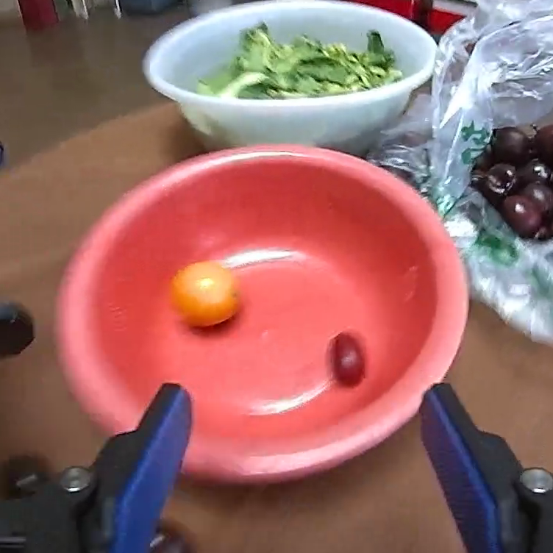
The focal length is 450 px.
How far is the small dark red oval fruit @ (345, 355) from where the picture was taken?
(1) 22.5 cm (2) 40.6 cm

(1)

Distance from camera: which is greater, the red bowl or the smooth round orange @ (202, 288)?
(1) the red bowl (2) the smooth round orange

(1)

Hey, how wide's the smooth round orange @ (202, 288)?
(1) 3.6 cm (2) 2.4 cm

(1)

